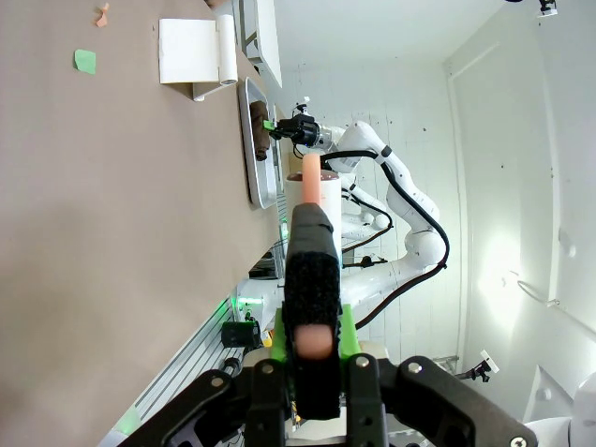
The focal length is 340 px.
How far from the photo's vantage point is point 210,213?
1.888ft

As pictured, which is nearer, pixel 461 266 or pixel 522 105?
pixel 522 105

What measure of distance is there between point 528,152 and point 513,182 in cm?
40.8

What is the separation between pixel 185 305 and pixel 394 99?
4.285 meters

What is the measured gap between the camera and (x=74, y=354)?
0.218 m

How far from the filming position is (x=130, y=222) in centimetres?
33.2

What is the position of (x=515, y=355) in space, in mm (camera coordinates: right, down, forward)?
(2193, 1305, 2729)

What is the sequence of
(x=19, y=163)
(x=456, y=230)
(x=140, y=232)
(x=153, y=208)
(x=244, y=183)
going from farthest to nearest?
(x=456, y=230) → (x=244, y=183) → (x=153, y=208) → (x=140, y=232) → (x=19, y=163)

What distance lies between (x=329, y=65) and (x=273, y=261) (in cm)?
306.2

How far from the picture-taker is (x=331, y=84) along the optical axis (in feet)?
13.826

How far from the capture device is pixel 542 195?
2.344 metres

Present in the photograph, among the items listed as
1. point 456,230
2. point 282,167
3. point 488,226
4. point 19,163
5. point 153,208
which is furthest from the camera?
point 456,230

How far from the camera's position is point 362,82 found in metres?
4.148

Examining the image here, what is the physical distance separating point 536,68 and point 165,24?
2.913 meters

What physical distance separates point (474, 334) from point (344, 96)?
3498 millimetres

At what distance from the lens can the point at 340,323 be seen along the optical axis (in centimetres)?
12.1

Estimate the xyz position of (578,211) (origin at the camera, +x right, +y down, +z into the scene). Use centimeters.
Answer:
(205.5, -12.0, 188.2)

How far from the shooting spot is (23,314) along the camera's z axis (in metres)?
0.174

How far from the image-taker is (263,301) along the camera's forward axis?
1084 mm

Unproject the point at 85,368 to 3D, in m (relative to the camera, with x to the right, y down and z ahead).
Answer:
(-0.180, 0.119, 0.227)

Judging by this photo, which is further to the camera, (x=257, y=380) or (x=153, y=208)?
(x=153, y=208)

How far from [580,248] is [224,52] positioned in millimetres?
2644

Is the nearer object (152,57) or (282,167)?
(152,57)
